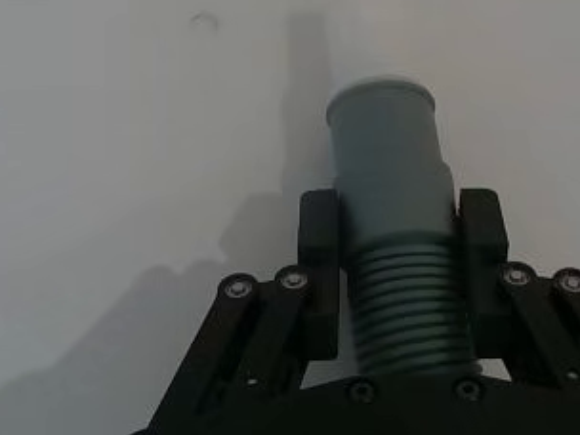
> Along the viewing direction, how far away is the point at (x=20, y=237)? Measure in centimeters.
Close to 16.1 centimeters.
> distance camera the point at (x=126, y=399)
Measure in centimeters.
That's 15.4 centimeters.
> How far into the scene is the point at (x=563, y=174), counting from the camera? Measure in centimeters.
I'd say 18.0 centimeters.
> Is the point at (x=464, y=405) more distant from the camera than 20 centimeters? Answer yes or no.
No
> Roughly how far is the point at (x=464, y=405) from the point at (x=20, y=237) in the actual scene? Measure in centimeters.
About 9.8 centimeters.
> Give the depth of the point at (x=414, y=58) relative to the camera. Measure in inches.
7.3 inches from the camera.
